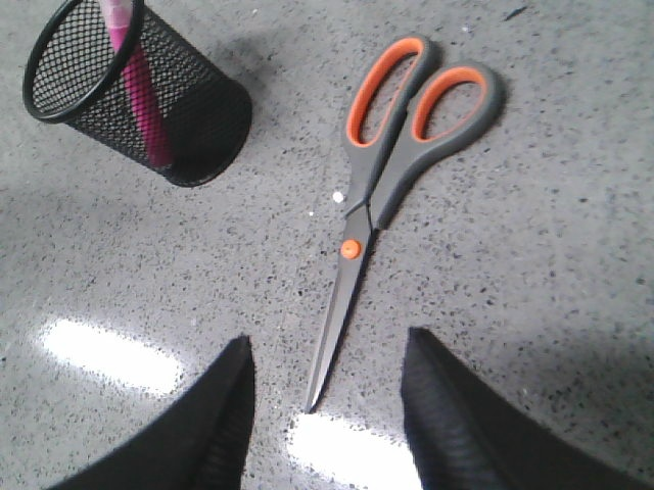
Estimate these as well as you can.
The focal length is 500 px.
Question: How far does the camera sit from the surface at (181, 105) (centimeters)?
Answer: 28.6 cm

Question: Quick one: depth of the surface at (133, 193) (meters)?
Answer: 0.358 m

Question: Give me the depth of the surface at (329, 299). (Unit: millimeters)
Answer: 250 mm

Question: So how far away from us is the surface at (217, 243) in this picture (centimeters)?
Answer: 30.4 cm

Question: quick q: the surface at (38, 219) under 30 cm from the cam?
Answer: nope

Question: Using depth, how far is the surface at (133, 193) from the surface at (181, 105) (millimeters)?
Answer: 101 mm

